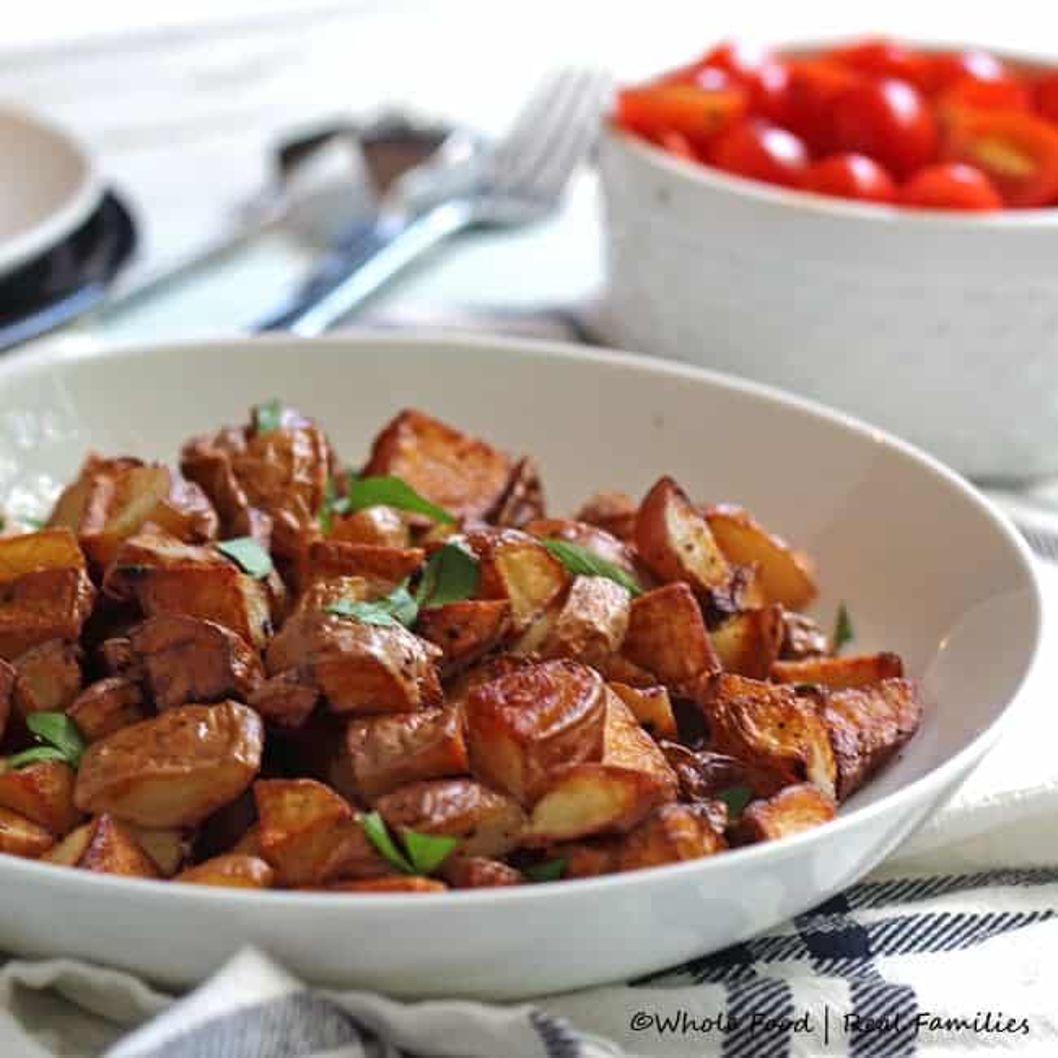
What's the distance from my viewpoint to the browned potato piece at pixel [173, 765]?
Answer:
roughly 587 mm
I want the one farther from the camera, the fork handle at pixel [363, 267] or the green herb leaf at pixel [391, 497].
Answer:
the fork handle
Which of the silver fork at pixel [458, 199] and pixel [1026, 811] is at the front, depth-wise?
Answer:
pixel [1026, 811]
